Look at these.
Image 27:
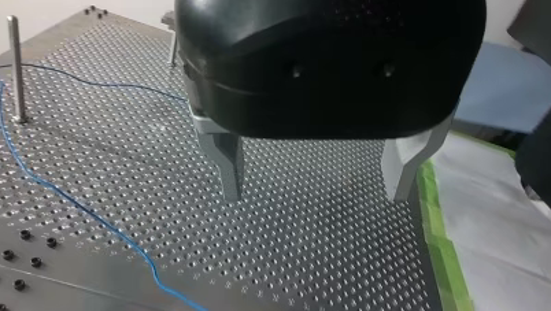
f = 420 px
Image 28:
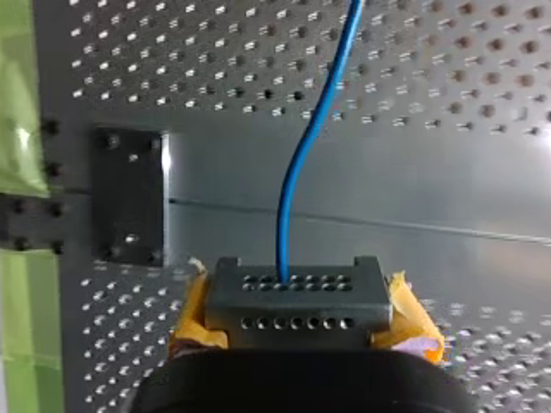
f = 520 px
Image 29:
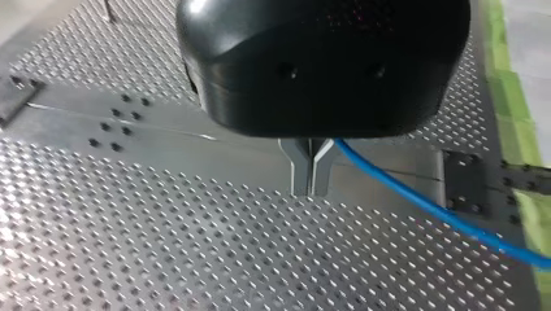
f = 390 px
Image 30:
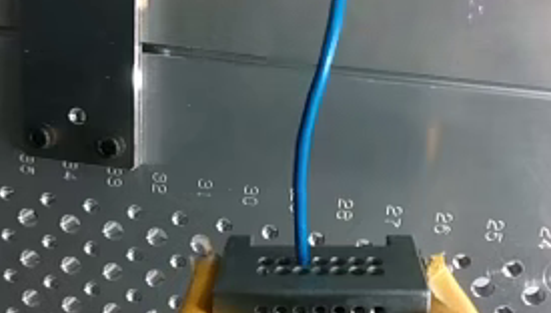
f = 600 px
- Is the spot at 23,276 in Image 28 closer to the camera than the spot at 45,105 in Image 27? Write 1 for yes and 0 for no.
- 1
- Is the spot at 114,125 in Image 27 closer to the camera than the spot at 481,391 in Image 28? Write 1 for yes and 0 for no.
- 0
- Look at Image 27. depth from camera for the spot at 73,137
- 63.1 cm
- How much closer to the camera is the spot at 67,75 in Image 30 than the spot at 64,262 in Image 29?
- 15.4 cm
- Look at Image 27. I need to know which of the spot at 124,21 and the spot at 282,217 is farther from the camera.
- the spot at 124,21
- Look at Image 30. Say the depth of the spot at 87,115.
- 25.5 cm
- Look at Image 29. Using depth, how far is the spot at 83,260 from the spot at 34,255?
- 5.2 cm
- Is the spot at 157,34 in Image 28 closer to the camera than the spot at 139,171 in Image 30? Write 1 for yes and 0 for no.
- 0
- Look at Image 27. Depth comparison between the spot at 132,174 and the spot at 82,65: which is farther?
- the spot at 82,65
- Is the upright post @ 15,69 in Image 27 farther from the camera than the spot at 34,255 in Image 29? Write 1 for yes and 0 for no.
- 1
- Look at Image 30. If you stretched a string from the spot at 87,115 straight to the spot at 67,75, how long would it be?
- 1.8 cm
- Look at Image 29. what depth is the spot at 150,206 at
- 45.5 cm
